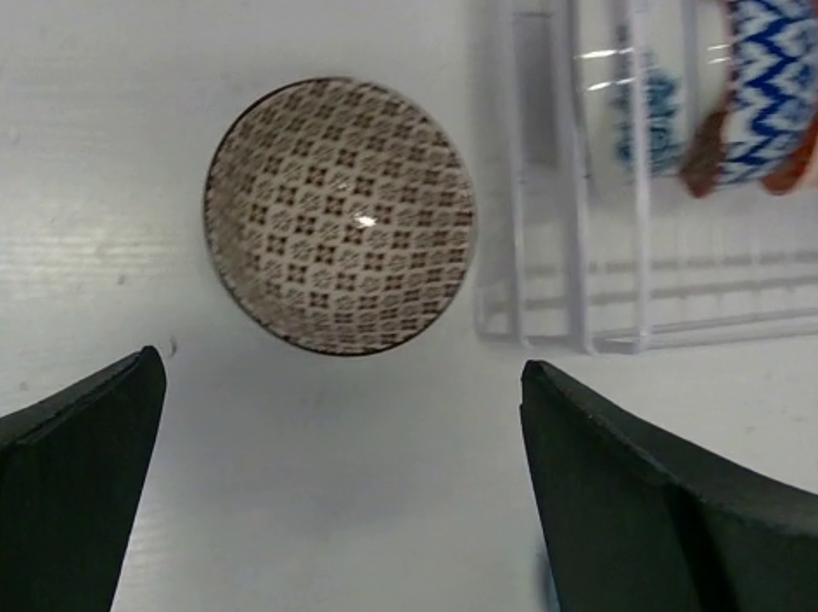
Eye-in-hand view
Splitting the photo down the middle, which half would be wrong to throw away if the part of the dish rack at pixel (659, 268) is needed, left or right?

Right.

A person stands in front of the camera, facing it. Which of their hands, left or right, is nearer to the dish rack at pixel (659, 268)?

Left.

